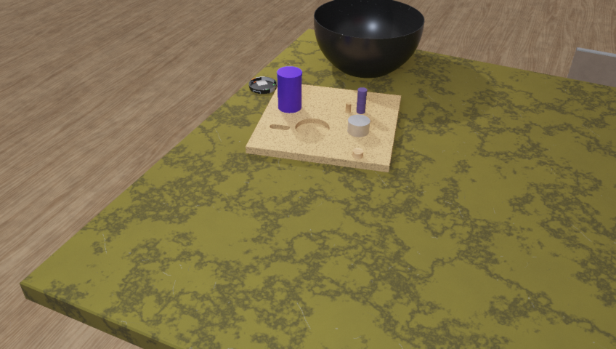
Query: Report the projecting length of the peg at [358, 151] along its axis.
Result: 0.009 m
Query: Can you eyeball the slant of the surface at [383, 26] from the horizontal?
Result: 66 deg
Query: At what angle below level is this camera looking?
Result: 37 deg
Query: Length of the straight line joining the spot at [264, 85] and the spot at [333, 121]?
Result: 0.182 m
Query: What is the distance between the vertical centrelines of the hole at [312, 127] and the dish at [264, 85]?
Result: 0.176 m
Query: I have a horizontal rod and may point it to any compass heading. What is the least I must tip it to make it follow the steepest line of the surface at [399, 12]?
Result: 85 deg
